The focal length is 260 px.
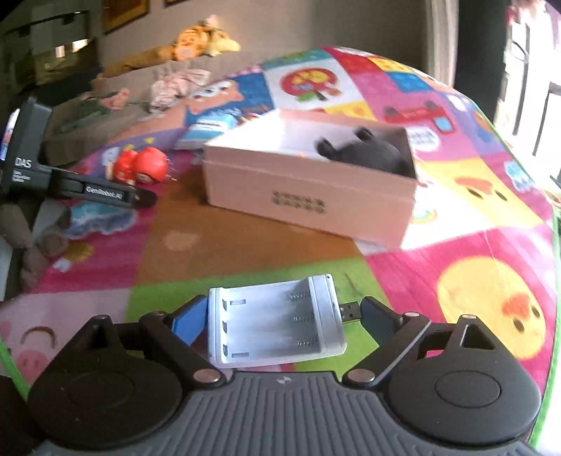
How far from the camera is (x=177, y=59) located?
1.31 m

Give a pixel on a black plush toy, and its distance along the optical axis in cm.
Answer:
[371, 150], 23.2 cm

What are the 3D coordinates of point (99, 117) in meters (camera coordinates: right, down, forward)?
(-1.112, -0.716, 1.154)

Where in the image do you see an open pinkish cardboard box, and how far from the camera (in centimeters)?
[308, 196], 22.1 centimeters

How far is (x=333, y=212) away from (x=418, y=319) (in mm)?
148

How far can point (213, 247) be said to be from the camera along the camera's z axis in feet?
0.73

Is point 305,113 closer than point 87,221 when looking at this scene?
No

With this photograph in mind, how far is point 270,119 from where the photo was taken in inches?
13.76

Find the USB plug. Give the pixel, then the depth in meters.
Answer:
(351, 310), 0.119 meters

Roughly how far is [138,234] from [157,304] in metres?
0.10

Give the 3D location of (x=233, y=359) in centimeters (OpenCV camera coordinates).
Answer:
(-2.3, 5.4, 10.5)

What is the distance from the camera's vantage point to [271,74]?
560 mm

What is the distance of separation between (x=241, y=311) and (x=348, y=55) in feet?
2.35

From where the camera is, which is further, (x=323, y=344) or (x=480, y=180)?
(x=480, y=180)

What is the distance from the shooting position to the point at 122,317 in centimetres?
15.9

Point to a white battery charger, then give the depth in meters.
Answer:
[274, 323], 0.116 meters

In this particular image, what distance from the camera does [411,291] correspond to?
0.18m

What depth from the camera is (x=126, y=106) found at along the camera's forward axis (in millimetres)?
1381

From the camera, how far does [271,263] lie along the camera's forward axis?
20.8 centimetres

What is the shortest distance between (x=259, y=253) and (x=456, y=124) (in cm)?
51.9

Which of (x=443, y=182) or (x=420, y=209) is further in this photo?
(x=443, y=182)
